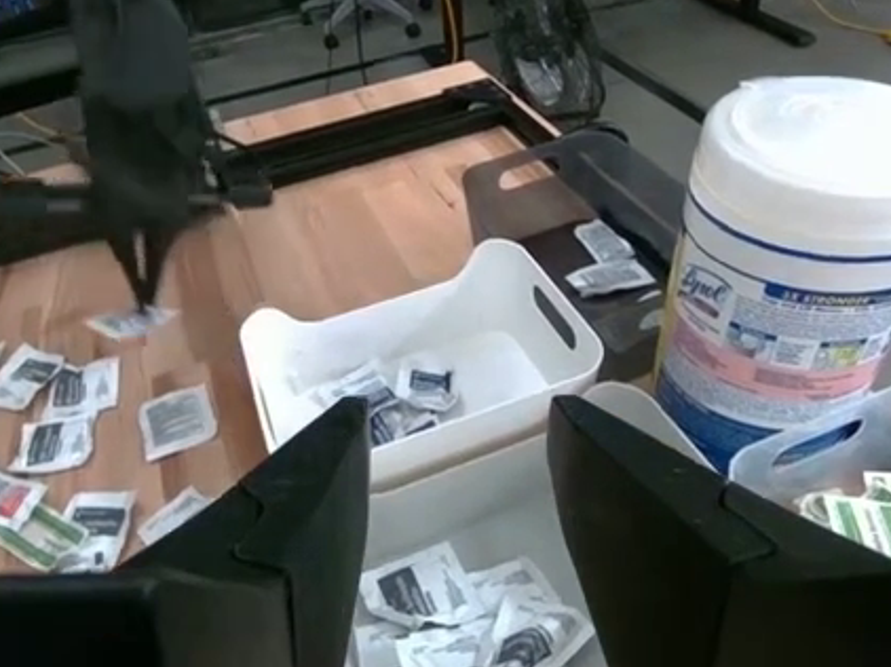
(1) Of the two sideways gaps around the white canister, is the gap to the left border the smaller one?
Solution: no
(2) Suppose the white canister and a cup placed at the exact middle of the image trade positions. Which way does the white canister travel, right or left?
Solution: left
